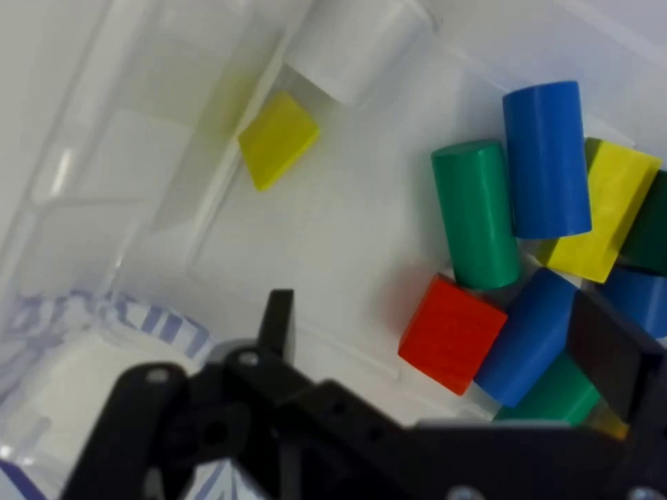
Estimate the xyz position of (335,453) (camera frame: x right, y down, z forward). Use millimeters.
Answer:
(0, 33, 83)

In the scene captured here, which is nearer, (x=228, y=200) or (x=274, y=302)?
(x=274, y=302)

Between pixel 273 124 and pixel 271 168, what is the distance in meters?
0.019

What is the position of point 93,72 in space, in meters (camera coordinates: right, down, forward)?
(-0.104, -0.077, 0.223)

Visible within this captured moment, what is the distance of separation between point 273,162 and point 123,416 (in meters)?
0.128

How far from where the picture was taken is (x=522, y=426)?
96mm

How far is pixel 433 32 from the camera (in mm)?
222

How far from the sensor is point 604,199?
0.222 meters

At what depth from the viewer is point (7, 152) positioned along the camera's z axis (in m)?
0.229

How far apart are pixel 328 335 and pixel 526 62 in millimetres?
156

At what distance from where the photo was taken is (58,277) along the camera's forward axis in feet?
0.797

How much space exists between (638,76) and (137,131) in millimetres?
226

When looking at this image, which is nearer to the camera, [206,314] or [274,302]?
[274,302]

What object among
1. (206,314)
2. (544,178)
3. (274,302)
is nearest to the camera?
(274,302)

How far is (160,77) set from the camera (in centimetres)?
22.4

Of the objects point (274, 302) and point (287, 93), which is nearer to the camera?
point (274, 302)

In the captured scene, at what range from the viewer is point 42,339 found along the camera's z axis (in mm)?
218

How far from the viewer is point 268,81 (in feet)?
0.738

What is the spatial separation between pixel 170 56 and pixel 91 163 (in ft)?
0.197

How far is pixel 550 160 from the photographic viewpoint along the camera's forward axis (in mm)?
201

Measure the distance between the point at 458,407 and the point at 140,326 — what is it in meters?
0.165

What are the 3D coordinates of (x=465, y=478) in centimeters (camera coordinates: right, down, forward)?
(1.9, 3.3, 7.3)

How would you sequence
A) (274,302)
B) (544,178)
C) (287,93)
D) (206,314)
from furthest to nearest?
(206,314) > (287,93) > (544,178) > (274,302)
